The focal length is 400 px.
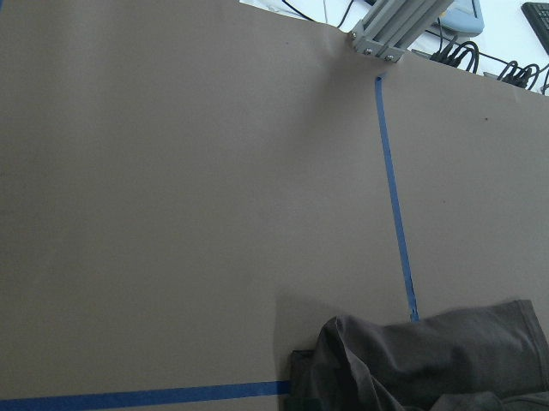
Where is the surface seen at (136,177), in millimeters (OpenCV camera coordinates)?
(-117, -26, 338)

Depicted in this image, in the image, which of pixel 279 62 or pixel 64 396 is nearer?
pixel 64 396

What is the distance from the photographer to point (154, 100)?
1.211ft

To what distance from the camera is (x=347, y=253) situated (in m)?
0.395

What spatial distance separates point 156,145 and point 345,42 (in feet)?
0.930

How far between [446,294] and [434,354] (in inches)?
3.07

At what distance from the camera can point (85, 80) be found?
0.349 meters

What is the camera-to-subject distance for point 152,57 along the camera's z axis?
38.3 centimetres

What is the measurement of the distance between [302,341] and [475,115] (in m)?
0.410

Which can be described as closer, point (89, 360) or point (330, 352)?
point (89, 360)

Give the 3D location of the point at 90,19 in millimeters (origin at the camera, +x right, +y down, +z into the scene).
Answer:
(-172, -176, 371)

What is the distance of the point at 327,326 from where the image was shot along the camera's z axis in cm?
32.6

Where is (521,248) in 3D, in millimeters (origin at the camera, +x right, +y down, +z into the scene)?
(308, 51, 498)

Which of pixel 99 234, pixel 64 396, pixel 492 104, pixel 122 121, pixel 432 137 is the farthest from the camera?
pixel 492 104

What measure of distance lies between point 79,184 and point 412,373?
1.073ft

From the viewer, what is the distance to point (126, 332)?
29.5 centimetres

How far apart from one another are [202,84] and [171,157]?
0.289ft

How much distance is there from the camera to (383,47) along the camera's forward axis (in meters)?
0.487

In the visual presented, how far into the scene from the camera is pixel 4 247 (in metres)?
0.283

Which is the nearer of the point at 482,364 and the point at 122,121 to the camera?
the point at 122,121

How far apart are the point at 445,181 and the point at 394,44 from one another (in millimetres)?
179

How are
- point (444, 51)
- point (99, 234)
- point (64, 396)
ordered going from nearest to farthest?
point (64, 396) < point (99, 234) < point (444, 51)

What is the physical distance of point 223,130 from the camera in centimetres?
38.6
